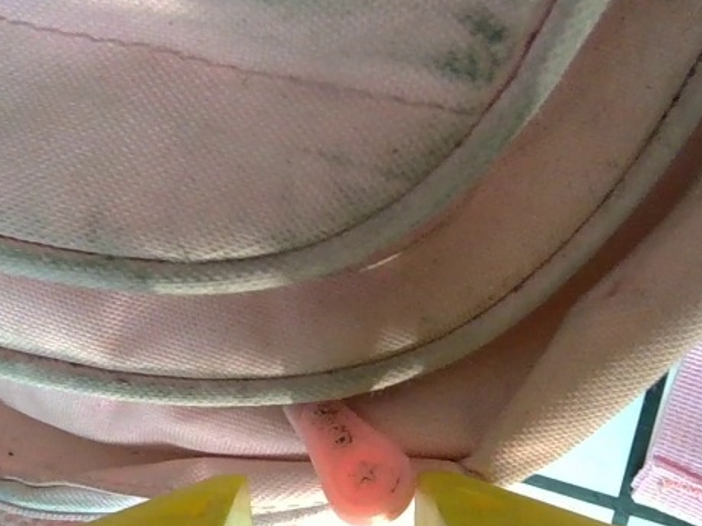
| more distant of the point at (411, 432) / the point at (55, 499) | point at (55, 499) |
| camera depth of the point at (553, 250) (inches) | 3.8 |
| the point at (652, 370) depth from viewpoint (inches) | 3.7 |
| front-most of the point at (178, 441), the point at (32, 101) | point at (32, 101) |
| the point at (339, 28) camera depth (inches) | 2.9 |
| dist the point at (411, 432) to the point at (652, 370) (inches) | 1.5 |
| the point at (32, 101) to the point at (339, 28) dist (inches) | 1.7 |
